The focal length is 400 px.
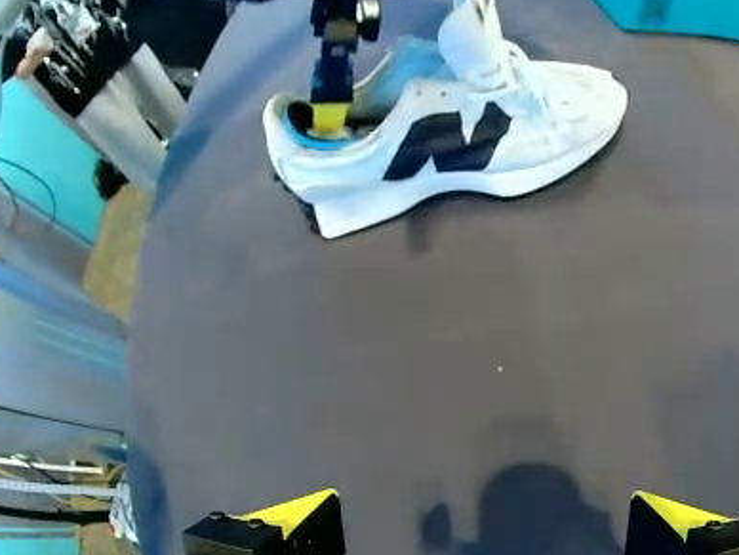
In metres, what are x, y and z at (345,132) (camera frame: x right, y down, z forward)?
(-0.022, -0.105, 0.281)

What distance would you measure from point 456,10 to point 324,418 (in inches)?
11.09

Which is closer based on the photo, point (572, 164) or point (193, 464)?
point (572, 164)

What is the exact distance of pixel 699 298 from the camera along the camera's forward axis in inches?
8.58

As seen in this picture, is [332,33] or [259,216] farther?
[259,216]

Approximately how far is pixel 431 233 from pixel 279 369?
16.2cm

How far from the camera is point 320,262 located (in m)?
0.343

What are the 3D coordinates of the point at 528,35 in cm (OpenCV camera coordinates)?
(16.2, -30.4, 39.8)

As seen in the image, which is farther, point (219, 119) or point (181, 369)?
point (219, 119)

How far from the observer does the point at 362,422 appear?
0.895 ft

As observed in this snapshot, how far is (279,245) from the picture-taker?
0.370 metres

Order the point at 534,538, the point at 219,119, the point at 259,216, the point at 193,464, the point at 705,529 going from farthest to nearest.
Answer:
the point at 219,119 > the point at 259,216 > the point at 193,464 > the point at 534,538 > the point at 705,529

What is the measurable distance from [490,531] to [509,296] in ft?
0.537

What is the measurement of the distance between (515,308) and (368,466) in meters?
0.153

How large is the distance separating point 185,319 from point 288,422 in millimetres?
170

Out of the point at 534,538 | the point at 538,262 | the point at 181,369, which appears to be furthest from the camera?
the point at 181,369

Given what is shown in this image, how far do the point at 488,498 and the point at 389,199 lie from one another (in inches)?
9.19

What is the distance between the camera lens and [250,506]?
27.9cm

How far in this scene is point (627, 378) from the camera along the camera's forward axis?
8.57 inches

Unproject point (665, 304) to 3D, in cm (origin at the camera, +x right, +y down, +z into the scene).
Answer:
(20.6, 1.2, 22.7)

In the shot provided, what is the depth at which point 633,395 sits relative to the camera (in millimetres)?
211

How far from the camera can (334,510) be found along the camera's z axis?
92 mm

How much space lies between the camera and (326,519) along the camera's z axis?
0.086m
